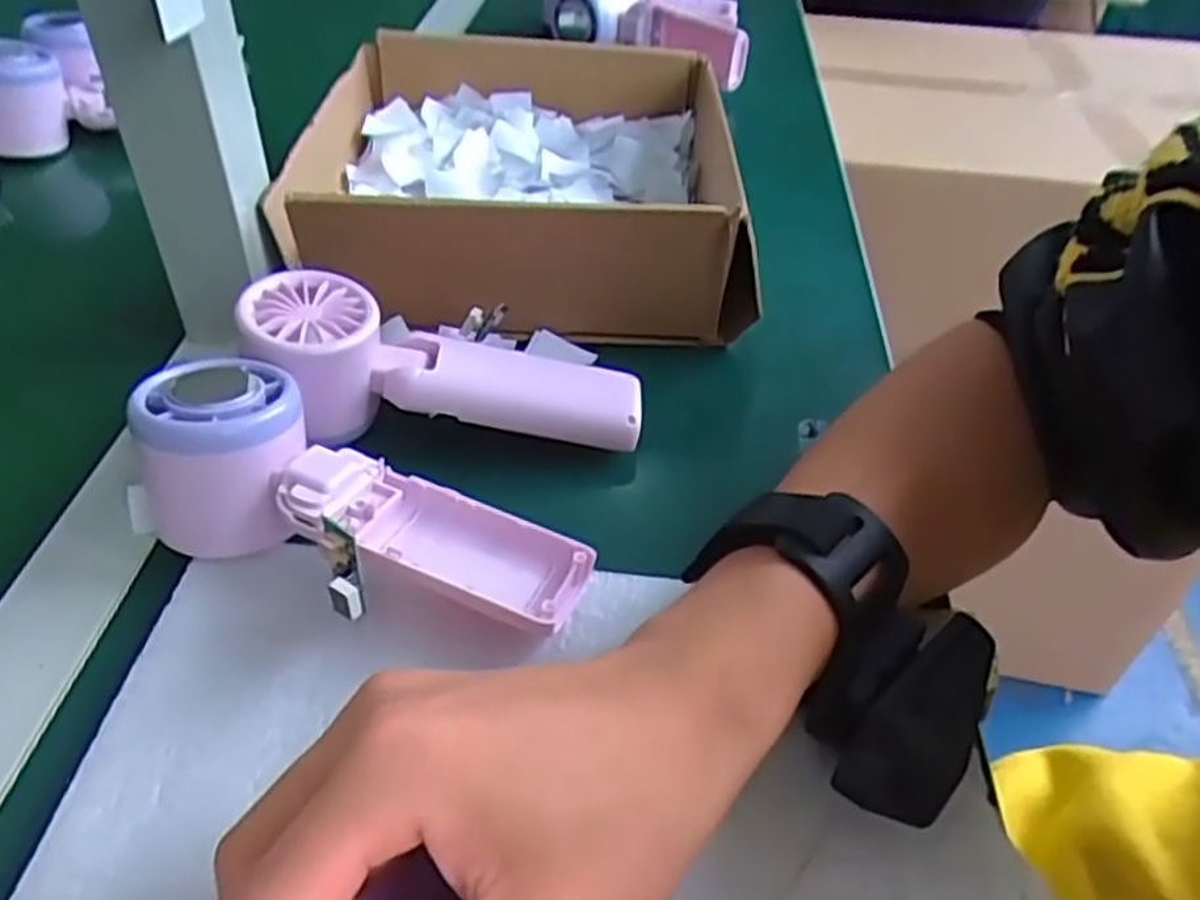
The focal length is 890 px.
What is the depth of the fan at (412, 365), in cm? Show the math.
Opposite edges: (274, 365), (632, 375)
Actual span ~ 15.0 cm
Span in the image = sqrt((632 - 274)**2 + (375 - 365)**2) = 358 px
Distance = focal length * actual span / span in the image = 890 * 15.0 / 358 = 37.3 cm
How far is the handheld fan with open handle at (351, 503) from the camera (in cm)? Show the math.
Opposite edges: (127, 401), (573, 610)
Actual span ~ 17.4 cm
Span in the image = sqrt((573 - 127)**2 + (610 - 401)**2) = 493 px
Distance = focal length * actual span / span in the image = 890 * 17.4 / 493 = 31.4 cm
